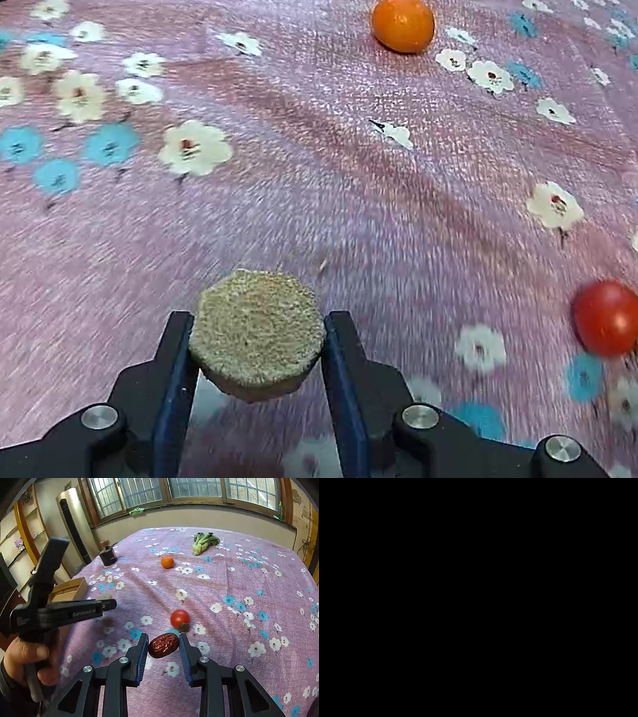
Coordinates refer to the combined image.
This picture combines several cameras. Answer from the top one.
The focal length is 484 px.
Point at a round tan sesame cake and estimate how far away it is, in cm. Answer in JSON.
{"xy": [259, 346], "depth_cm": 10.2}
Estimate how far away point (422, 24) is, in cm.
22.3
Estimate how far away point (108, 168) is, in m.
0.18
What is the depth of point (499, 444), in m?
0.07
